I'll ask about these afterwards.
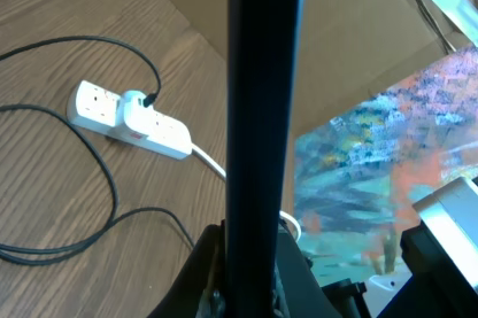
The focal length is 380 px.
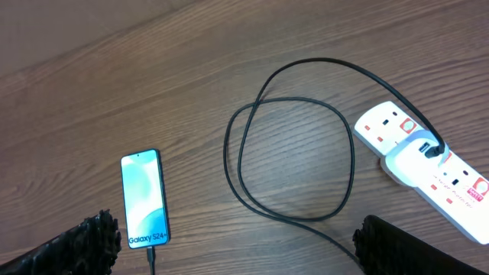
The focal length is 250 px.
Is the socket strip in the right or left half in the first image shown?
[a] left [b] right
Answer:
[a]
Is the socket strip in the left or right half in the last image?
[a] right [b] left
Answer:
[a]
